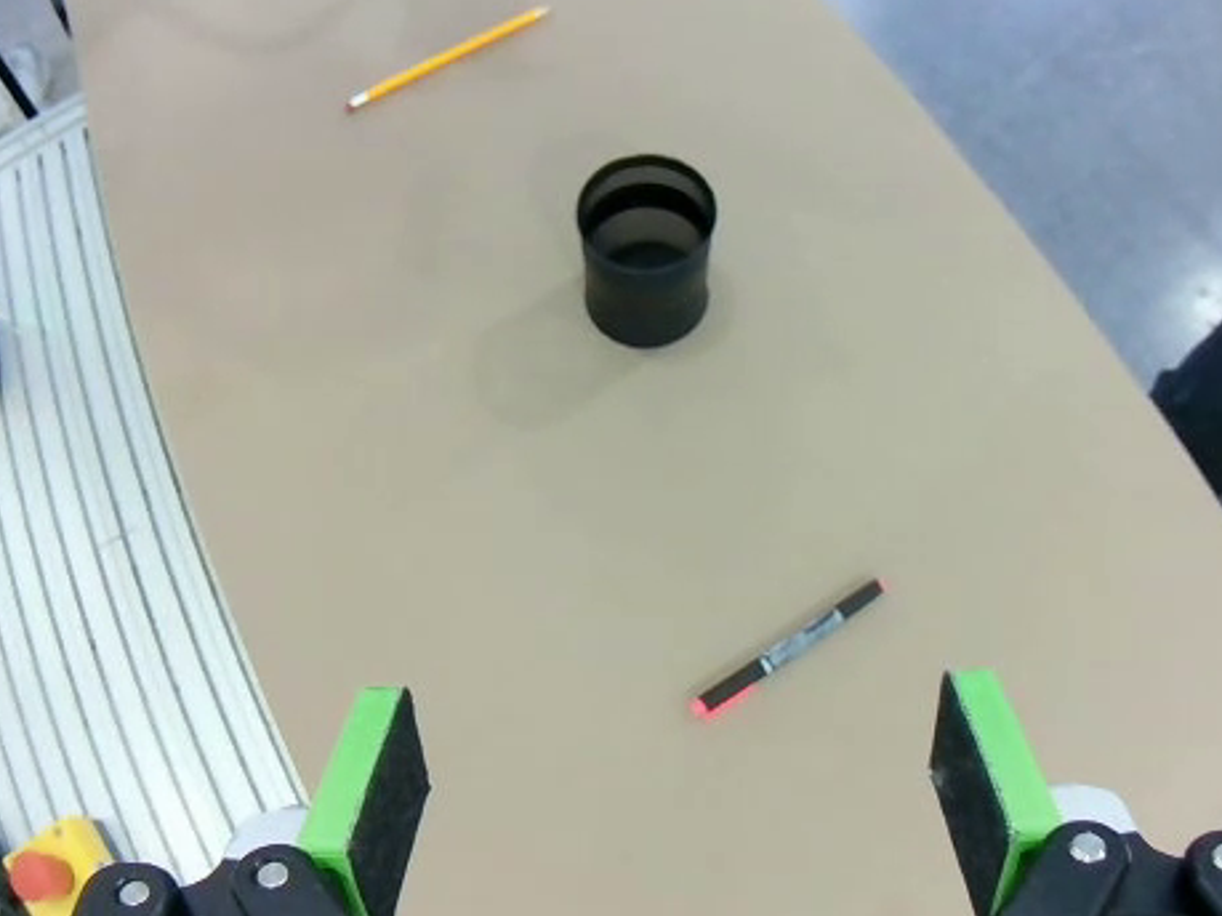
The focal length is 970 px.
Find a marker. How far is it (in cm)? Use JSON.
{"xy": [808, 637], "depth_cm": 54.9}
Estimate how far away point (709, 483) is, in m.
0.593
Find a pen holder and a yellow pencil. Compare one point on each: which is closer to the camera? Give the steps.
Pen holder: at (648, 206), depth ~ 59.2 cm
Yellow pencil: at (523, 19), depth ~ 73.1 cm
Comparison: 59.2 < 73.1
Closer to the camera: pen holder
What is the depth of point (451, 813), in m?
0.518
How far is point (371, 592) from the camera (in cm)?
56.6
